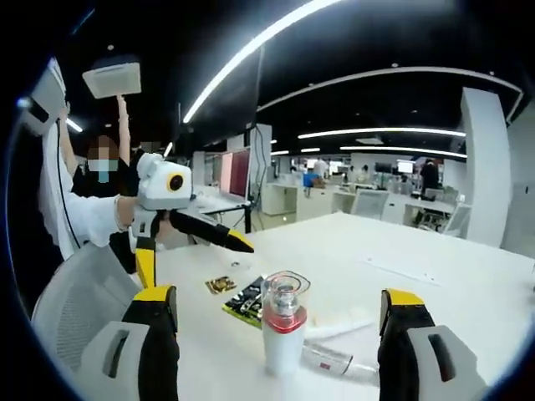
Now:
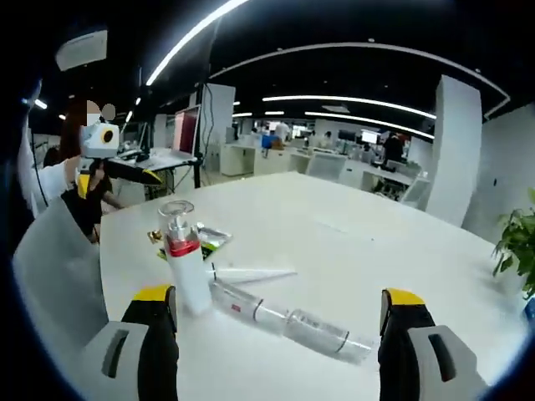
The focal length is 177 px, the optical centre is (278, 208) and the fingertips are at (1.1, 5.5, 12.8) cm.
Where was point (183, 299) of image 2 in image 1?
[268, 363]
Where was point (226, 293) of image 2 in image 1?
[316, 354]
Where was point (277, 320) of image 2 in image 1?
[369, 374]
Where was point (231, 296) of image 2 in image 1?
[322, 356]
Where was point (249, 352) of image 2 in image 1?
out of view
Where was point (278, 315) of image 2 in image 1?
[370, 369]
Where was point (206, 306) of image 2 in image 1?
[292, 367]
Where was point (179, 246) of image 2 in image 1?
[286, 324]
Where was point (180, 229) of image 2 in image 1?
[289, 306]
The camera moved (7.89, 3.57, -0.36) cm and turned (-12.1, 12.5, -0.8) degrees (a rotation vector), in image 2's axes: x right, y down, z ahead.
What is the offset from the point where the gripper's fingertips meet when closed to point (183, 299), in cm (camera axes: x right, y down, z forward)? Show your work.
In image 1: (268, 363)
Lens distortion: too large to triangulate
Depth by eye ≈ 19.7 cm
Right of the camera ≈ -13.2 cm
Down from the camera ≈ 12.6 cm
Offset = (right, down, depth) − fingertips = (-13.2, 12.6, 19.7) − (1.1, 5.5, 12.8) = (-14.3, 7.1, 6.9) cm
Between the fingers? no
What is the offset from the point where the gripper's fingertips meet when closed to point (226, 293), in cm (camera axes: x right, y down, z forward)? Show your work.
In image 1: (316, 354)
Lens distortion: too large to triangulate
Depth by eye ≈ 22.7 cm
Right of the camera ≈ -7.4 cm
Down from the camera ≈ 12.2 cm
Offset = (right, down, depth) − fingertips = (-7.4, 12.2, 22.7) − (1.1, 5.5, 12.8) = (-8.5, 6.7, 9.9) cm
Between the fingers? no
